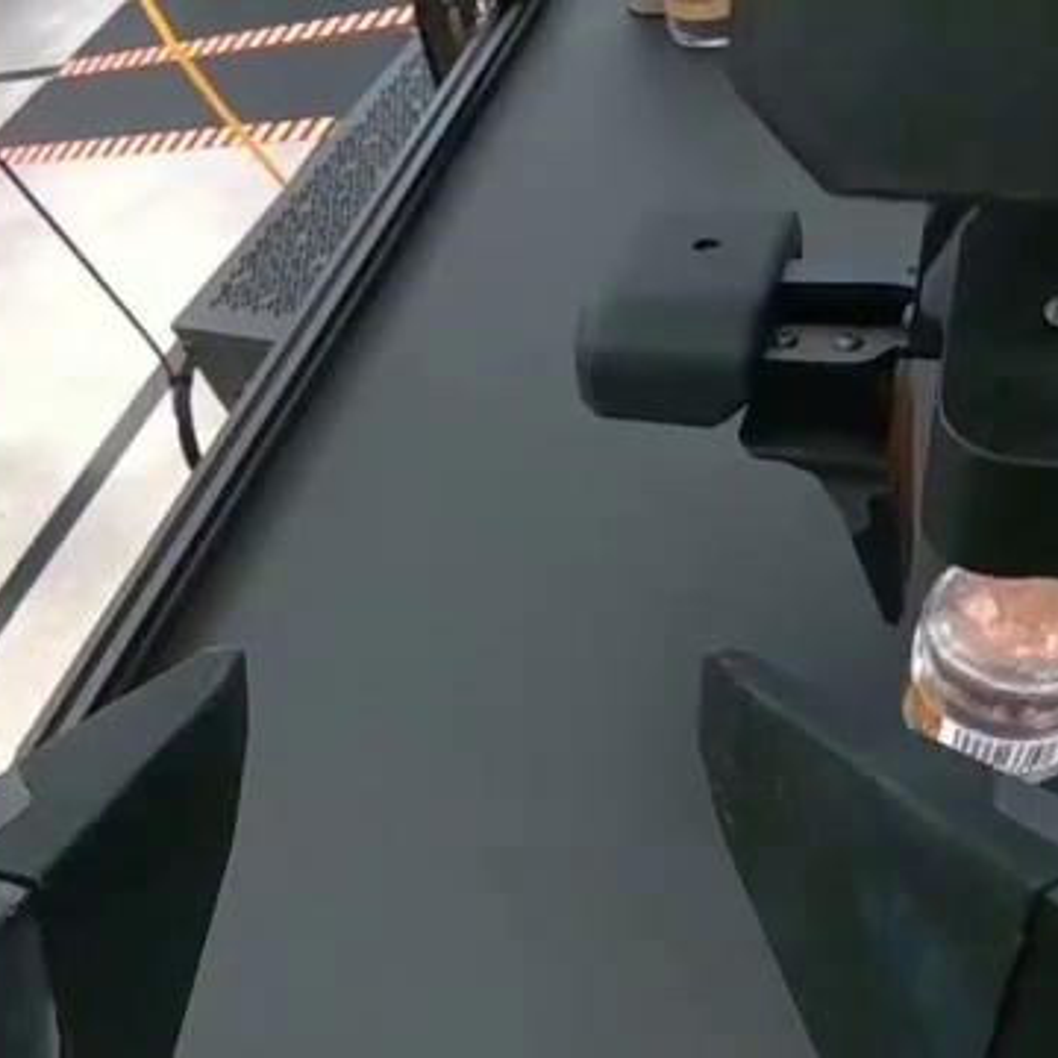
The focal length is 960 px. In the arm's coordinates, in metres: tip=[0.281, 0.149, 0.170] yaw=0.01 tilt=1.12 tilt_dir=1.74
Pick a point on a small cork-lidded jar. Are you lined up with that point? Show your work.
Small cork-lidded jar: at (1018, 636)
Going straight down, the gripper lands: below the picture
Offset right in the picture ≈ 0.098 m
Offset up in the picture ≈ 0.067 m
Picture right, in the arm's axes = (cos(yaw), sin(yaw)) = (cos(0.01), sin(0.01)) = (1.000, 0.010)
Picture up, in the arm's axes = (-sin(yaw), cos(yaw)) = (-0.010, 1.000)
Move = offset right × picture right + offset up × picture up = 0.098 × (1.000, 0.010) + 0.067 × (-0.010, 1.000) = (0.097, 0.068) m
New position = tip + move = (0.281, 0.149) + (0.097, 0.068) = (0.378, 0.217) m
Distance to move = √(0.097² + 0.068²) = 0.118 m
Lined up (within 0.02 m)? 0.118 ≥ 0.02, so no
